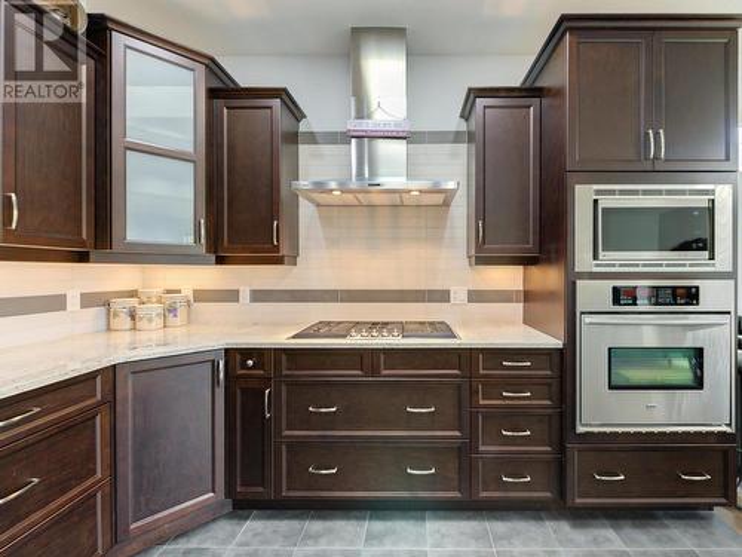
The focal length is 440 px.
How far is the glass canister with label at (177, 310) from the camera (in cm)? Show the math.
Opposite edges: (176, 294), (176, 327)
Actual size ~ 20.8 cm
Size in the image = 327 - 294 = 33 px
Depth = focal length * actual size / size in the image = 440 * 20.8 / 33 = 277.3 cm
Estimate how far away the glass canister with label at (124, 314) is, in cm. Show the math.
Opposite edges: (123, 298), (123, 331)
Actual size ~ 19.2 cm
Size in the image = 331 - 298 = 33 px
Depth = focal length * actual size / size in the image = 440 * 19.2 / 33 = 256.0 cm
